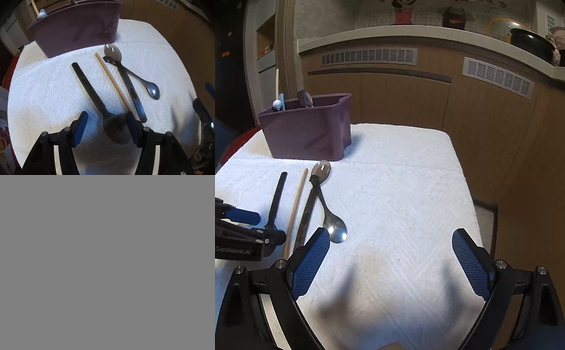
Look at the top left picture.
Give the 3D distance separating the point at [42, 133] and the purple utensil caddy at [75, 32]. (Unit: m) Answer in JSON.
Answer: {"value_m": 0.170}
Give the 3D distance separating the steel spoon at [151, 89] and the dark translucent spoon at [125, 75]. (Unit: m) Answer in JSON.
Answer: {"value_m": 0.057}
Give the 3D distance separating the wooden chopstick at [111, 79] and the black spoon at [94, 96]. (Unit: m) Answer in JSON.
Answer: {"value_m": 0.043}
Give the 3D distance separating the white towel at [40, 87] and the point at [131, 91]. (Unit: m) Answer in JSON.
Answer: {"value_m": 0.180}
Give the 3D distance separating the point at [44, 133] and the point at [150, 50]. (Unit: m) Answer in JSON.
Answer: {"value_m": 0.267}
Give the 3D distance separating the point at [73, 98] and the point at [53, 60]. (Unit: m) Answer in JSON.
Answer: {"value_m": 0.114}
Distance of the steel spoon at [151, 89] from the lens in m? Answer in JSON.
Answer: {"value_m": 0.138}
